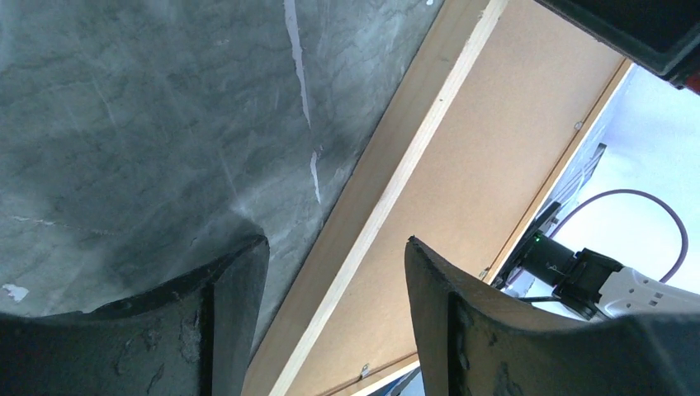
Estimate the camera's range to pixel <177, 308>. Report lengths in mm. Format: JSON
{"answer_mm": 75}
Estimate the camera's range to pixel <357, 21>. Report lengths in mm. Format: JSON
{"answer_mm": 129}
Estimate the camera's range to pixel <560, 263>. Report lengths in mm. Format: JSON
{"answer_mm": 517}
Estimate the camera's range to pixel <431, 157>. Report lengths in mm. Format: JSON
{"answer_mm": 216}
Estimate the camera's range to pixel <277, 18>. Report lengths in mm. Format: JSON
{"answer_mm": 108}
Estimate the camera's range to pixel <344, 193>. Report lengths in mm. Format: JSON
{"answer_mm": 173}
